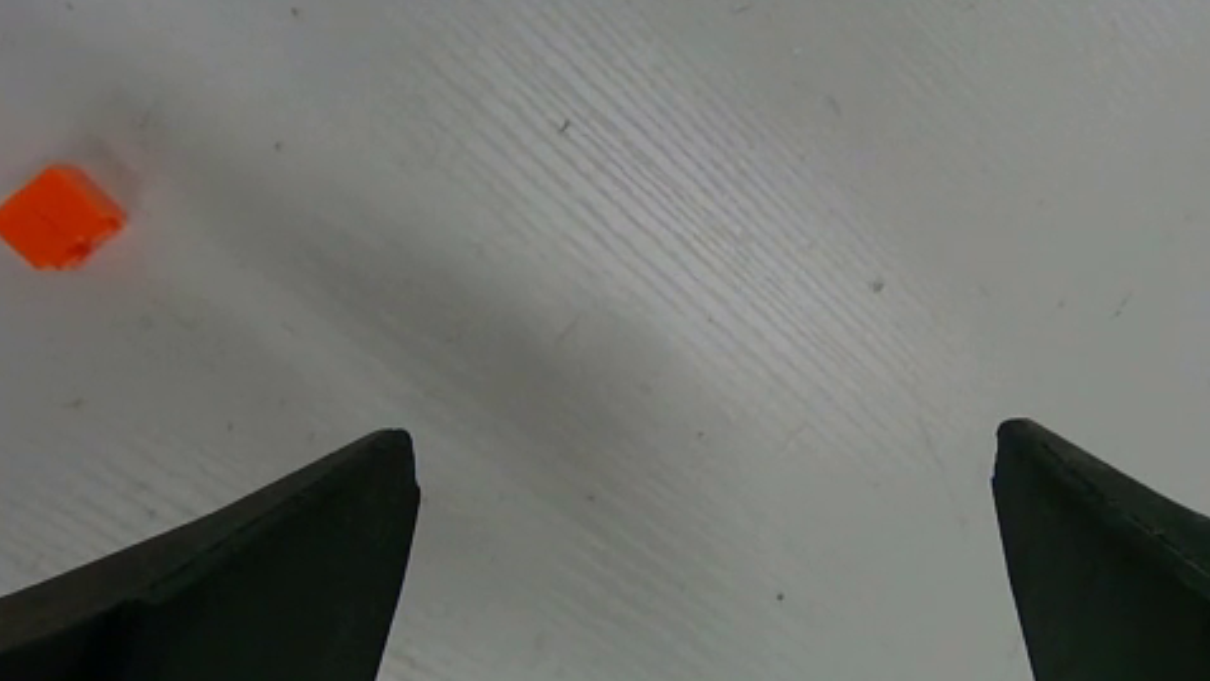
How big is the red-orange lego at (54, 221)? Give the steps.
True span ≈ 1.8 cm
Edge pixels: (20, 251), (97, 186)
Span in pixels = sqrt((97 - 20)^2 + (251 - 186)^2) = 101 px
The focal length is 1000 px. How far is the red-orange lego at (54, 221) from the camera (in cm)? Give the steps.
Distance from the camera = focal length * true span / span in pixels = 1000 * 1.8 / 101 = 17.8 cm
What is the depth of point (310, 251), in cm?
21.4
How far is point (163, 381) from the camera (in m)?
0.208
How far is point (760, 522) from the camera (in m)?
0.252
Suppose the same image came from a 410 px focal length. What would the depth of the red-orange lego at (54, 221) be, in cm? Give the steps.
Distance from the camera = focal length * true span / span in pixels = 410 * 1.8 / 101 = 7.3 cm
